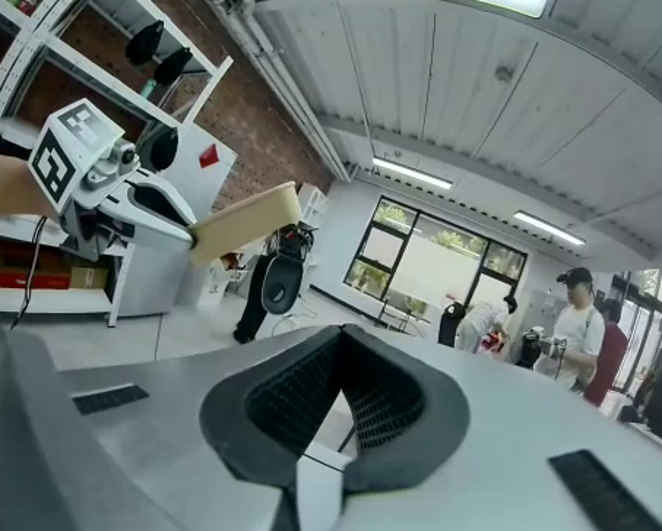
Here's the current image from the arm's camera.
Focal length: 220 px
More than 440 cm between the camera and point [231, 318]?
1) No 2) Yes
1) No
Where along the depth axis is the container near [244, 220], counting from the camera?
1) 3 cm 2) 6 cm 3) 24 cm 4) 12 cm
3) 24 cm
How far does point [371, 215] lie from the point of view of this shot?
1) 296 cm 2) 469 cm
2) 469 cm
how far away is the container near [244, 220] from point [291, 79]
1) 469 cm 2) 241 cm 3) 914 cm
2) 241 cm
